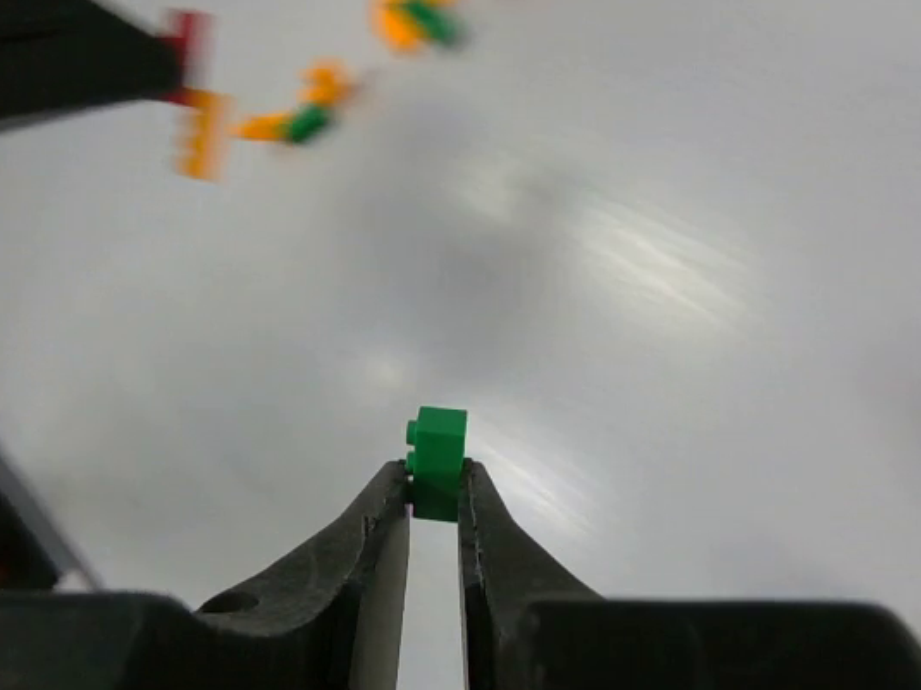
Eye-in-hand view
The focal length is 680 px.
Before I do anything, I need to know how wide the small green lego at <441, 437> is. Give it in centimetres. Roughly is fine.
roughly 1 cm
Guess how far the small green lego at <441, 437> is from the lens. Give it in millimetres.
Its depth is about 137 mm.
